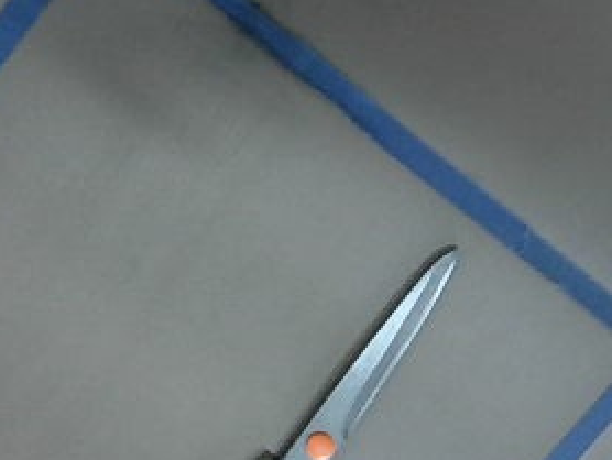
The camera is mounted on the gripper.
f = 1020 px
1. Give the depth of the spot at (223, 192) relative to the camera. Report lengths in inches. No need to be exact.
13 inches from the camera.
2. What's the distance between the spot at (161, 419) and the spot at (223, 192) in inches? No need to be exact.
My estimate is 3 inches.
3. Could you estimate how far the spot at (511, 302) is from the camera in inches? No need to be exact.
Roughly 14 inches from the viewpoint.
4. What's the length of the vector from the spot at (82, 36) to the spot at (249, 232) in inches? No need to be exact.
Approximately 3 inches.
